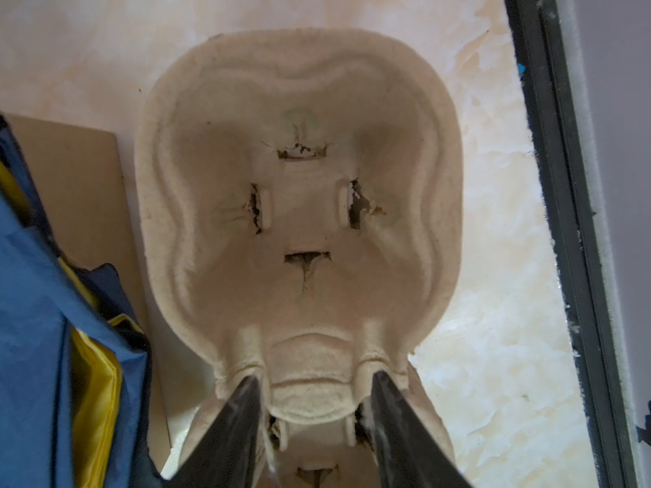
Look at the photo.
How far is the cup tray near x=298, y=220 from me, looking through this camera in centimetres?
12.5 cm

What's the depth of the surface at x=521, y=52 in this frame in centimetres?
16.8 cm

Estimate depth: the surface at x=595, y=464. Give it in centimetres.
22.1 cm

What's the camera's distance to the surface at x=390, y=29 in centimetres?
14.2 cm

